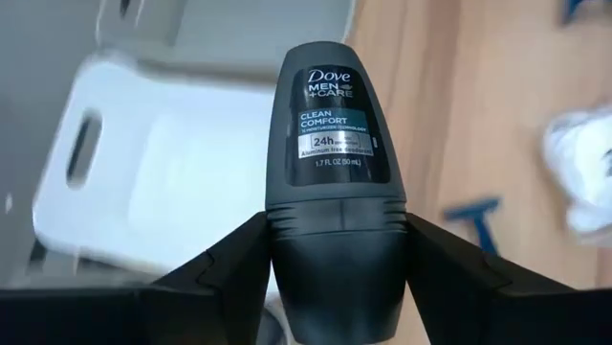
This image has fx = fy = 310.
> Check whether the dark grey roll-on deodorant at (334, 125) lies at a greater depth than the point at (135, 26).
no
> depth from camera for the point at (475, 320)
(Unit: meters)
0.064 meters
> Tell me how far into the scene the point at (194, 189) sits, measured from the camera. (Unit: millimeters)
279 millimeters
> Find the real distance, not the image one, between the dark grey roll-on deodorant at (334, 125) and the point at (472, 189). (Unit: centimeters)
19.4 centimeters
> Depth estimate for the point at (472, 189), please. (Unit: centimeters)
24.4 centimeters
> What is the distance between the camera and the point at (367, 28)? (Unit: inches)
11.3 inches
